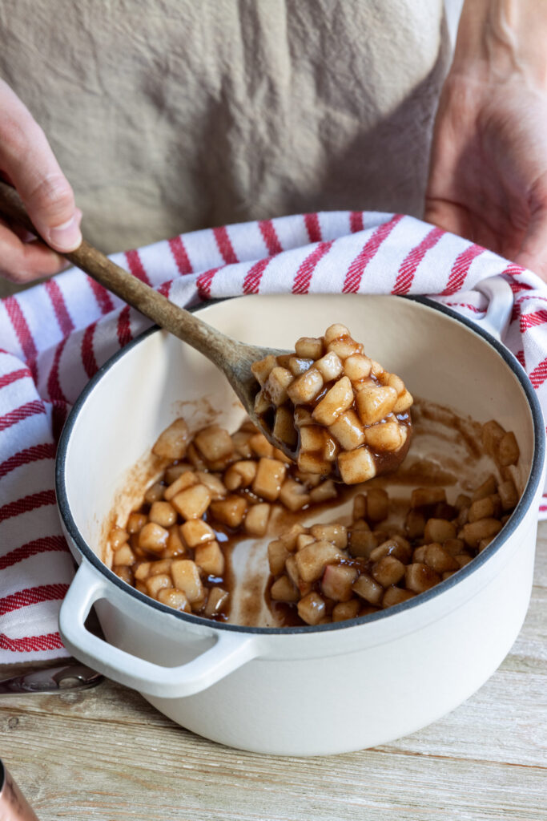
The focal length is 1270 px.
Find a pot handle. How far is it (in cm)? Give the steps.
Location: (133, 664)
Edge pixels: (59, 616), (223, 677)
Span in pixels = sqrt((223 - 59)^2 + (677 - 616)^2) = 175 px
Actual span: about 6.4 cm
Depth = focal length * actual span / span in pixels = 1270 * 6.4 / 175 = 46.4 cm
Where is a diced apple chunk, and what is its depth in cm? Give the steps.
Location: (334, 402)
Edge pixels: (319, 422), (350, 382)
Span in pixels = sqrt((350 - 319)^2 + (422 - 382)^2) = 51 px
Actual span: about 2.2 cm
Depth = focal length * actual span / span in pixels = 1270 * 2.2 / 51 = 54.8 cm
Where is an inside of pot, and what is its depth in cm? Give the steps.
Location: (210, 401)
Edge pixels: (69, 450), (515, 378)
Span in pixels = sqrt((515 - 69)^2 + (450 - 378)^2) = 452 px
Actual span: about 22.0 cm
Depth = focal length * actual span / span in pixels = 1270 * 22.0 / 452 = 61.8 cm
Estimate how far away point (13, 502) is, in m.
0.590
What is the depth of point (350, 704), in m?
0.492
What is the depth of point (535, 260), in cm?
61.9
